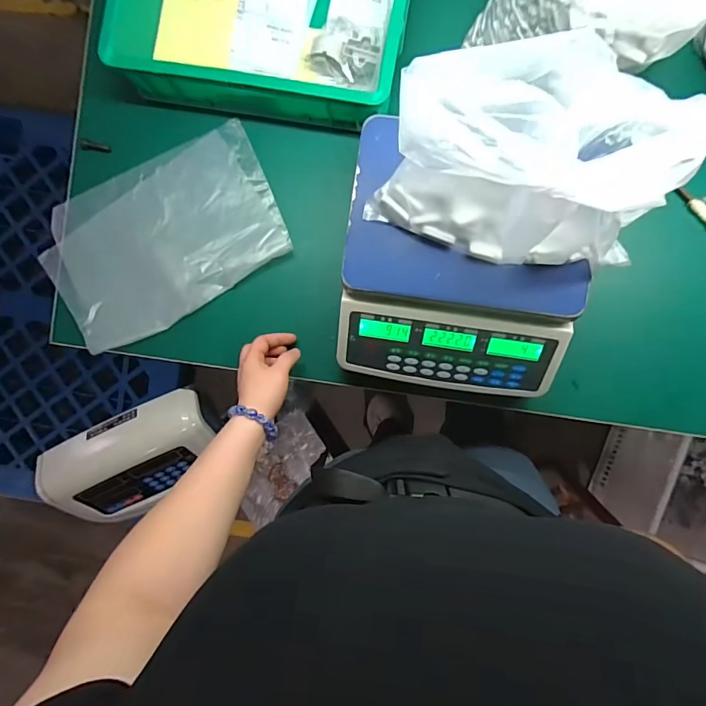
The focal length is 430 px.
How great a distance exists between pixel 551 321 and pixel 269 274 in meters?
0.348

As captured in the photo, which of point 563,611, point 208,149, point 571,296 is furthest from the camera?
point 208,149

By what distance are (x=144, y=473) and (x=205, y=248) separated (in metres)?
0.351

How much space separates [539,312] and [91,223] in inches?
22.98

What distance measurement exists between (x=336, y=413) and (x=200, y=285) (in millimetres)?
715

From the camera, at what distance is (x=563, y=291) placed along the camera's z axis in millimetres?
444

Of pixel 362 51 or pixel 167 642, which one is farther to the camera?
pixel 362 51

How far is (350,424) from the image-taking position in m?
1.244

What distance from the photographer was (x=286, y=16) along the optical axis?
0.565 metres

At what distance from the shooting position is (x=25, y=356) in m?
1.261

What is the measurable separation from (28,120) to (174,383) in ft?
2.792

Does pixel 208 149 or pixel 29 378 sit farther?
pixel 29 378

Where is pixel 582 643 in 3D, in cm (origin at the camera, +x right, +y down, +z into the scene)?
(16.3, 20.6, 30.4)

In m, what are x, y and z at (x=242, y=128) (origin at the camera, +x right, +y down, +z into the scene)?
(-0.147, -0.297, 0.579)

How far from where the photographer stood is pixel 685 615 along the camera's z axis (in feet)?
0.916

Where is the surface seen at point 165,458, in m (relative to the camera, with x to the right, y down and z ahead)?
(-0.279, 0.158, 0.643)

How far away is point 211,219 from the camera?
0.573m

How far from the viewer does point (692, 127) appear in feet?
0.972

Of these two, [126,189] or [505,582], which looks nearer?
[505,582]

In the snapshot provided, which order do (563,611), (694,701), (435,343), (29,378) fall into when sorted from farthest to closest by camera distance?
1. (29,378)
2. (435,343)
3. (563,611)
4. (694,701)

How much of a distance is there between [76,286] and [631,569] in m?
0.689

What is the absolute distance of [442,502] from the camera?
35.5cm

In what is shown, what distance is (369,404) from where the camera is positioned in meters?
1.279
